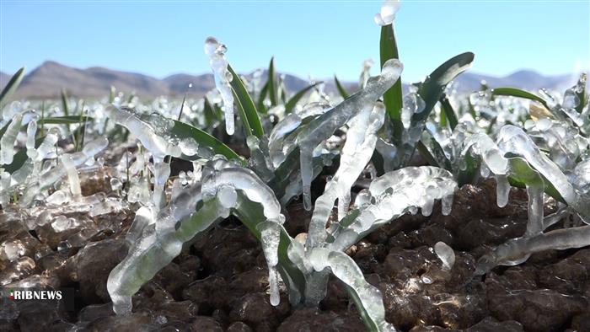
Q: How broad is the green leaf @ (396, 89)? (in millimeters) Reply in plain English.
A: To grasp the green leaf @ (396, 89), the gripper must open about 10 mm.
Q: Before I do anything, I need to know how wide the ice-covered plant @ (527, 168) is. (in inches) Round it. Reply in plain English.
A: The span of the ice-covered plant @ (527, 168) from edge to edge is 3 in.
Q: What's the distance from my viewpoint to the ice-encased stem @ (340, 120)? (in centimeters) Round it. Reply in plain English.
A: Seen from the camera, the ice-encased stem @ (340, 120) lies at a depth of 38 cm.
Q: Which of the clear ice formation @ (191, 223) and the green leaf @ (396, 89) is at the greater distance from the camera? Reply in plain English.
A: Of the clear ice formation @ (191, 223) and the green leaf @ (396, 89), the one with the larger depth is the green leaf.
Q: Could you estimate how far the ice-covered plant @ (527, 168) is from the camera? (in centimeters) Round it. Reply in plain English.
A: Looking through the camera, the ice-covered plant @ (527, 168) is about 38 cm away.
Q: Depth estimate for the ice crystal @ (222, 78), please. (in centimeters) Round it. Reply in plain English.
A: The z-distance from the camera to the ice crystal @ (222, 78) is 40 cm.
